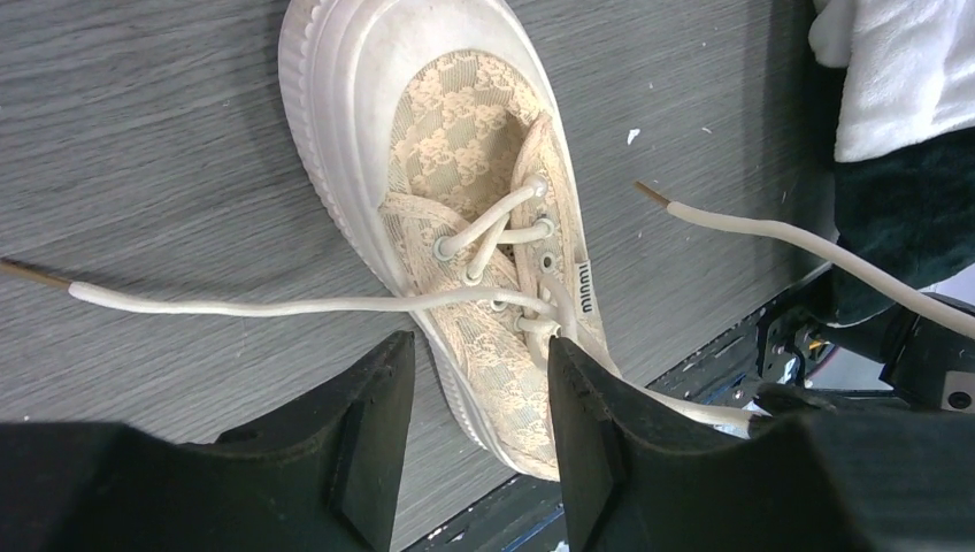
> Give the along-axis distance from the fingertip plane to the shoe at (421,109). Reply in plain English.
In the gripper's forward direction, the gap from the tips to the shoe at (421,109) measures 2 inches.
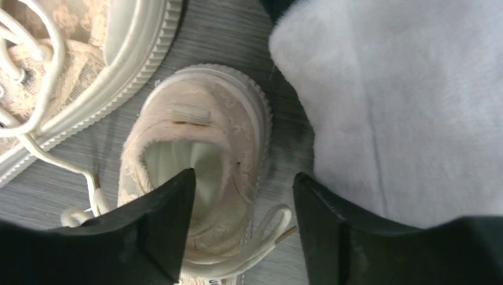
> Give the along-axis distance from the fingertip plane to the shoe at (84,51). Reply in plain English.
In the gripper's forward direction, the gap from the tips to the shoe at (84,51) measures 3 inches.
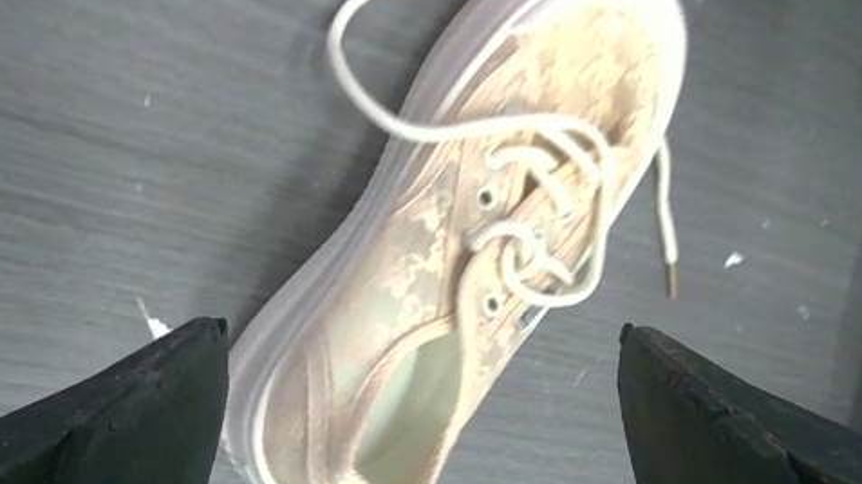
> Give the along-axis distance from the fingertip plane to the shoe at (373,351). Reply in plain English.
In the gripper's forward direction, the gap from the tips to the shoe at (373,351) measures 2 inches.
